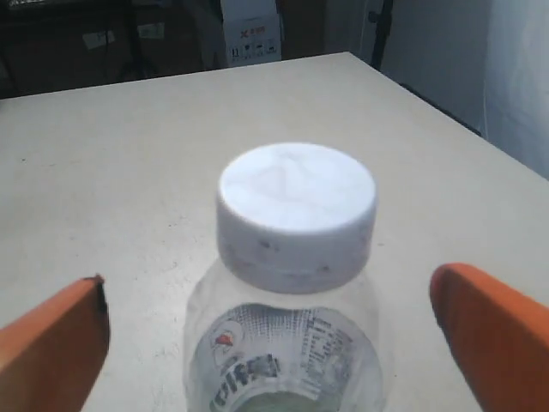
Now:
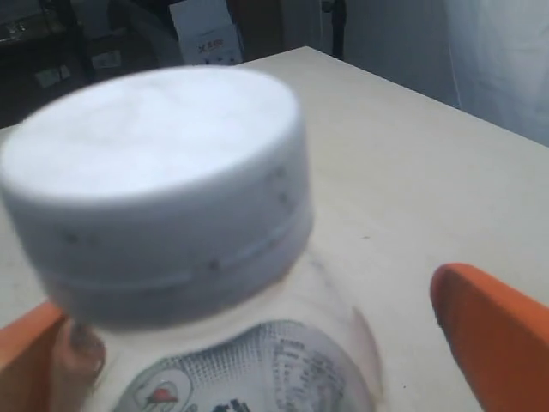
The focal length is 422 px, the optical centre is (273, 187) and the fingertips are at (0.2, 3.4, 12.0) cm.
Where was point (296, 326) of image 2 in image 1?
[332, 312]
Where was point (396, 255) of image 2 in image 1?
[403, 262]
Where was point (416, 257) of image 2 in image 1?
[420, 267]
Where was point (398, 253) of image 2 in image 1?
[405, 261]
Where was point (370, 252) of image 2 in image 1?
[380, 257]
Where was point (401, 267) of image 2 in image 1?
[406, 273]
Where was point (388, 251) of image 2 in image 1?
[396, 258]
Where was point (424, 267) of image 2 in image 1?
[425, 272]
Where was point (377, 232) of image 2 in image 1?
[390, 240]
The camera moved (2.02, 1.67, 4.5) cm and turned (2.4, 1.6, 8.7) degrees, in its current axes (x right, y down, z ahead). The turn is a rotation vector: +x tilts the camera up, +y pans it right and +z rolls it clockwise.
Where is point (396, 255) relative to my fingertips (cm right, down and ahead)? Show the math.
In image 1: (403, 262)
Lens distortion: small, but the parallax is too slight for a reliable depth
Estimated depth ≈ 34.8 cm
Right of the camera = (x - centre x) · depth / focal length = (396 - 273) · 34.8 / 422 = 10.1 cm
Down from the camera = (y - centre y) · depth / focal length = (255 - 187) · 34.8 / 422 = 5.6 cm
Offset = (right, down, depth) - fingertips = (10.1, 5.6, 34.8) - (0.2, 3.4, 12.0) = (9.9, 2.2, 22.8) cm
If I closed now, would that point be between the fingertips? no
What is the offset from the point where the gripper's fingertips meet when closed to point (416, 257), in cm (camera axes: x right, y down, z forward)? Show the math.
In image 1: (420, 267)
Lens distortion: small, but the parallax is too slight for a reliable depth
Estimated depth ≈ 34.5 cm
Right of the camera = (x - centre x) · depth / focal length = (416 - 273) · 34.5 / 422 = 11.7 cm
Down from the camera = (y - centre y) · depth / focal length = (257 - 187) · 34.5 / 422 = 5.7 cm
Offset = (right, down, depth) - fingertips = (11.7, 5.7, 34.5) - (0.2, 3.4, 12.0) = (11.5, 2.3, 22.5) cm
If I closed now, would that point be between the fingertips? no
